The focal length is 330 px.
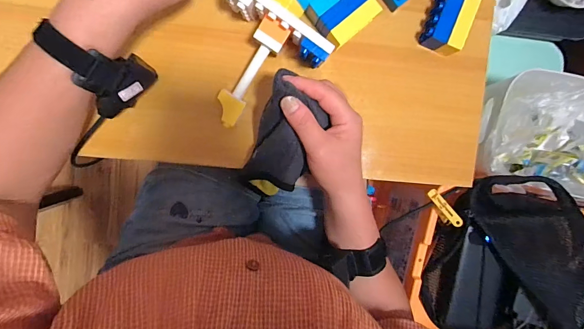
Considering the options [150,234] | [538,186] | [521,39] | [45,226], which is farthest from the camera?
[45,226]

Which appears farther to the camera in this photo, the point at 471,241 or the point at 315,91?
the point at 471,241

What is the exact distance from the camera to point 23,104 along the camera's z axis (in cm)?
27.7

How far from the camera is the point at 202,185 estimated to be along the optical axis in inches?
17.30

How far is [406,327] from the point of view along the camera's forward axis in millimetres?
377

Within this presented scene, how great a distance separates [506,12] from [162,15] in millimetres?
560

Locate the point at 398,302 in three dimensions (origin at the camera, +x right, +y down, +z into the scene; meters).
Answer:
(0.133, 0.172, 0.419)

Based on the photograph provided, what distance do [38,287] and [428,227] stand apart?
1.447 feet

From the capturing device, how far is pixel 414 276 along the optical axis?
1.573 ft

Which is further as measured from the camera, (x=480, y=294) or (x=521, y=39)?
(x=521, y=39)

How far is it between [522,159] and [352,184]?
40.6 centimetres

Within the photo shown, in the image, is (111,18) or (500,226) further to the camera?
(500,226)

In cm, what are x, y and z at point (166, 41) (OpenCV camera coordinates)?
(-14.9, -14.6, 38.9)

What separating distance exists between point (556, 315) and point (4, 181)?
66.4 cm

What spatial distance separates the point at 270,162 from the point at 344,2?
0.20 meters

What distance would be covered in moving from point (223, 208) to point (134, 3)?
26.2 centimetres

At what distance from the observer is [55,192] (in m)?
0.84

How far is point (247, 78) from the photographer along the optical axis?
37.9 cm

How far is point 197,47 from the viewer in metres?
0.40

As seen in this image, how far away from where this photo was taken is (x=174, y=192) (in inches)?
17.38

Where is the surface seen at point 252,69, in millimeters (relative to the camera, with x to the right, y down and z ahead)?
(-45, -109, 377)

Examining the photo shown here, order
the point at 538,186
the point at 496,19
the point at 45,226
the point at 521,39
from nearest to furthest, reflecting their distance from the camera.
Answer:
the point at 538,186 → the point at 496,19 → the point at 521,39 → the point at 45,226

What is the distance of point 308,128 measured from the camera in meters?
0.33
